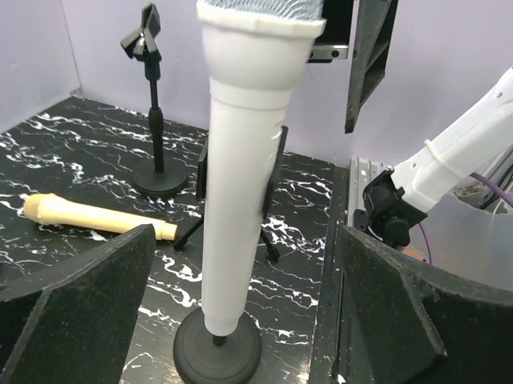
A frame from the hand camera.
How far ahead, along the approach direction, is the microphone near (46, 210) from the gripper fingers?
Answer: 7.9 in.
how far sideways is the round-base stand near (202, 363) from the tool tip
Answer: Left by 2.2 in.
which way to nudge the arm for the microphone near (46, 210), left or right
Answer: Left.
